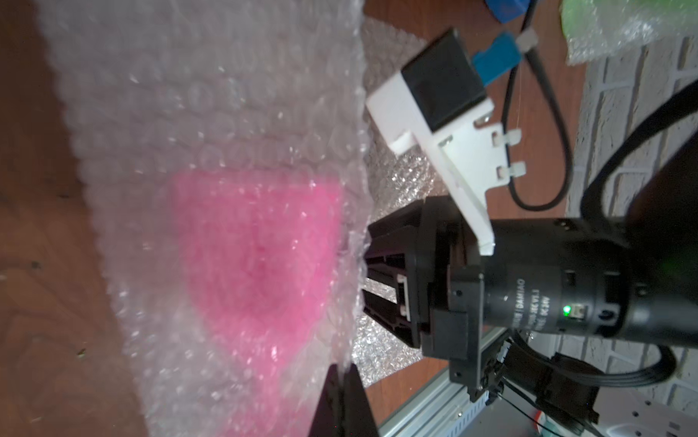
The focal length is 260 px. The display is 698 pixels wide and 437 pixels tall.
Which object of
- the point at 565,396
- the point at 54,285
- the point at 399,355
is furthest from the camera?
the point at 565,396

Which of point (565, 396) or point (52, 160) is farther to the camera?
point (565, 396)

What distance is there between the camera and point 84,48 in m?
0.10

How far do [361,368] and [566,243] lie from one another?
0.21 metres

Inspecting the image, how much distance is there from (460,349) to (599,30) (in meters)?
0.50

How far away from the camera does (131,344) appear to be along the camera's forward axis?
0.14m

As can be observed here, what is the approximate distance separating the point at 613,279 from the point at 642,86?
62.2 cm

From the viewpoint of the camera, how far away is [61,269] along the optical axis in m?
0.12

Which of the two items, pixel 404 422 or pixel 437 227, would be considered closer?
pixel 437 227

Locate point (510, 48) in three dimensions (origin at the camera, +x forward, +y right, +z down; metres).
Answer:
(0.116, 0.071, -0.070)

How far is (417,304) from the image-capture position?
0.476 feet

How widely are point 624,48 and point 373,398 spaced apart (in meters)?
0.57

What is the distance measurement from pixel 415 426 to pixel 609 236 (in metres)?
0.33

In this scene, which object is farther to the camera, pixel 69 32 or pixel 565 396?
pixel 565 396

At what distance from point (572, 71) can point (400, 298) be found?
51.2cm

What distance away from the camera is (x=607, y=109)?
528mm

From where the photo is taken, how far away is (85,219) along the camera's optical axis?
0.12 m

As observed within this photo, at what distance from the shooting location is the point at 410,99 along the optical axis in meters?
0.11

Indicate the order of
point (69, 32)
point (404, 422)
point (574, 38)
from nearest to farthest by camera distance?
point (69, 32) < point (404, 422) < point (574, 38)

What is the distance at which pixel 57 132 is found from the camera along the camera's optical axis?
111 mm

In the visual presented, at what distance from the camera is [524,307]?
0.13 meters

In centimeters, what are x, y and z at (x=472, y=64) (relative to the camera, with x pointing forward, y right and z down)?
(10.1, 4.7, -5.6)

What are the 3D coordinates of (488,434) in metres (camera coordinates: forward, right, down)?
(0.482, 0.264, 0.380)
